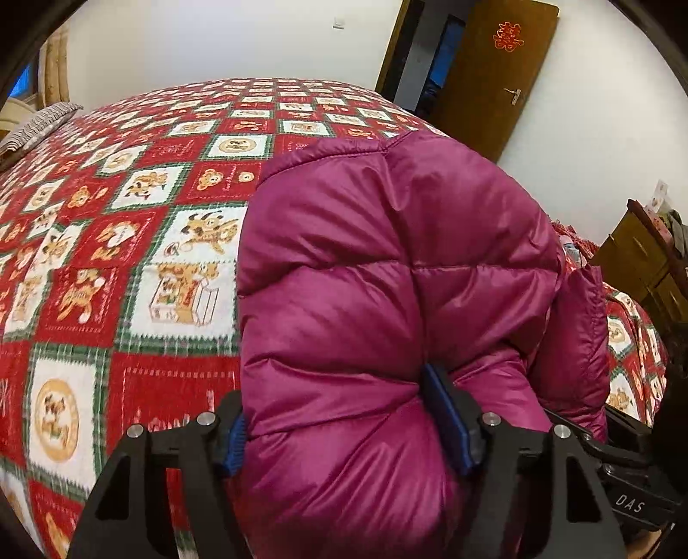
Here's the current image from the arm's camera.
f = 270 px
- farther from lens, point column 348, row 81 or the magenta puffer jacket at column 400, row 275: Point column 348, row 81.
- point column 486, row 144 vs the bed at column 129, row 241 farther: Point column 486, row 144.
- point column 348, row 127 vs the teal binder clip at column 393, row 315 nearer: Teal binder clip not visible.
